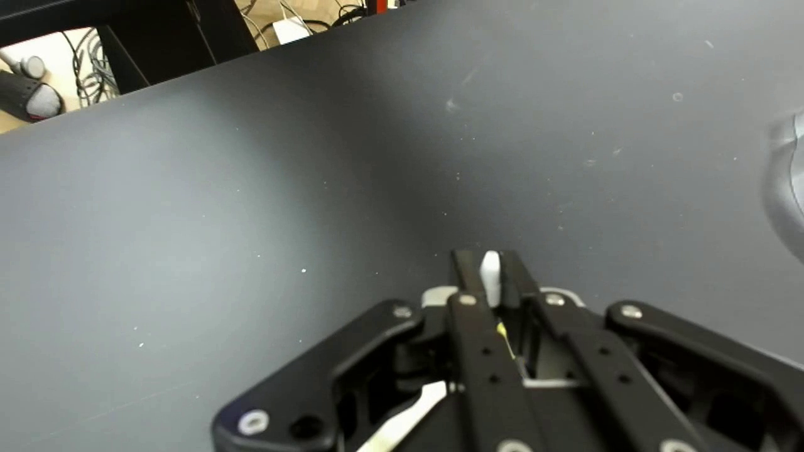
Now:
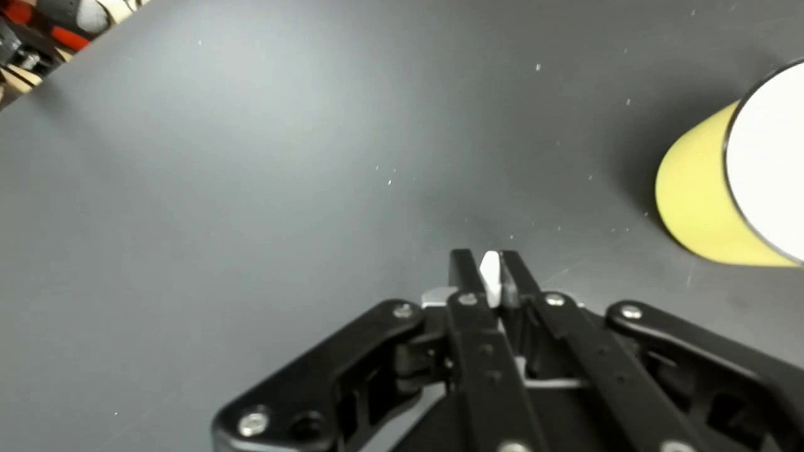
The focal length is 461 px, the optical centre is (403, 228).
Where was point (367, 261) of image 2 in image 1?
[87, 421]
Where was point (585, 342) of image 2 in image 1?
on the gripper
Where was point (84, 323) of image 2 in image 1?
out of view
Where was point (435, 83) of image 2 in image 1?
[214, 266]
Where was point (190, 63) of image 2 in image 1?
[7, 197]
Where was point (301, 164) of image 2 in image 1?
[66, 311]
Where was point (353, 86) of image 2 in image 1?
[142, 252]
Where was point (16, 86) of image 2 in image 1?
out of view
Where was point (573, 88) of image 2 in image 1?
[326, 297]
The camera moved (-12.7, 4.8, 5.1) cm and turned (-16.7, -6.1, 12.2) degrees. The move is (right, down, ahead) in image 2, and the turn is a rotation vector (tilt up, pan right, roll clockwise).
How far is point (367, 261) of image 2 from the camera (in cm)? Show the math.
Same point in image 1: (87, 421)
Lens distortion: small
With the camera's turn undone = (87, 421) rotated by (16.7, 6.1, -12.2) degrees = (204, 319)
Parallax in x = 204 - 367 = -163 px
Pixels from centre = 204 - 403 = -199 px
Depth = (focal length · move right - pixels from centre · move ahead) / parallax = (461 · (-12.7) - (-199) · 5.1) / (-163) = (-5854.7 - (-1014.9)) / (-163) = -4839.8 / (-163) = 29.7 cm
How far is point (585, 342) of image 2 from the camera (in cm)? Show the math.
Same point in image 1: it moves with the camera, so can't triangulate
Estimated depth ≈ 10.0 cm
